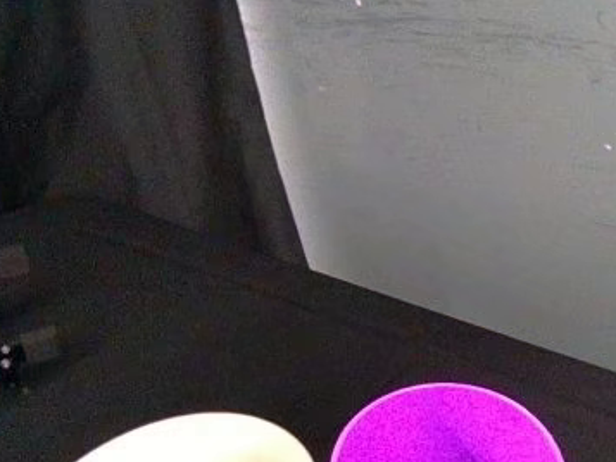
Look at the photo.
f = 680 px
Question: What's the distance from my viewpoint to the spot at x=270, y=364 in centimetres?
Answer: It's roughly 51.1 cm from the lens.

Question: What's the camera's distance to the spot at x=206, y=24 in centimetres?
Answer: Around 90.0 cm.

Question: Is the spot at x=282, y=362 in excess of 100 cm from the lens?
Answer: no

Question: What distance separates the spot at x=494, y=159 from the camera in centimetres?
Answer: I'd estimate 78.6 cm.

